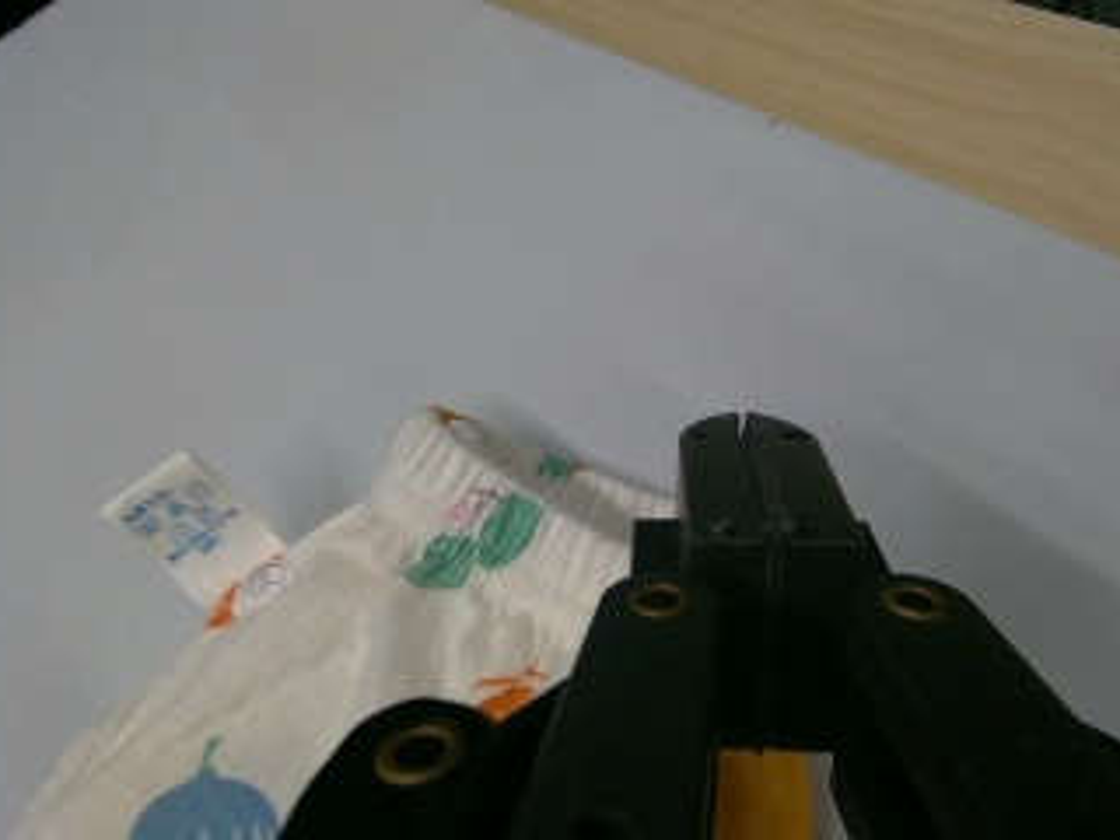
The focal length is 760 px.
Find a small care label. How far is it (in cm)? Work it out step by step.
Pixel: (187, 516)
Edges: (143, 477), (244, 579)
Apparent size = sqrt((244 - 143)^2 + (579 - 477)^2) = 144 px
Physical size ≈ 2.9 cm
Depth = focal length * physical size / apparent size = 760 * 2.9 / 144 = 15.3 cm
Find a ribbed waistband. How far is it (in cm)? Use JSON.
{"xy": [502, 502], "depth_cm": 14.2}
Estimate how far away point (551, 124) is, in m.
0.237
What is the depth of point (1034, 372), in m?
0.155
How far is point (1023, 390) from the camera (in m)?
0.154
